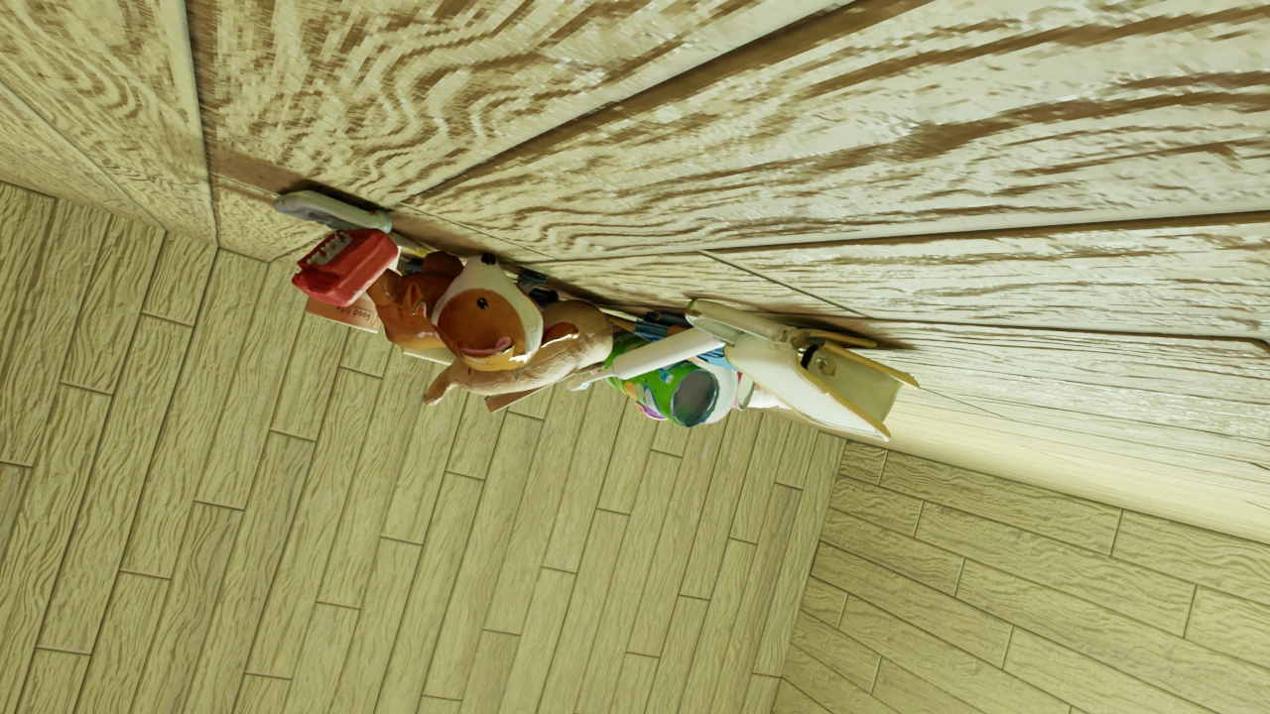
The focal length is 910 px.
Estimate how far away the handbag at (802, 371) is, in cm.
76.4
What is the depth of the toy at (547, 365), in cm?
100.0
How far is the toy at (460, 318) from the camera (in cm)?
91.1
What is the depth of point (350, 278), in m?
1.007
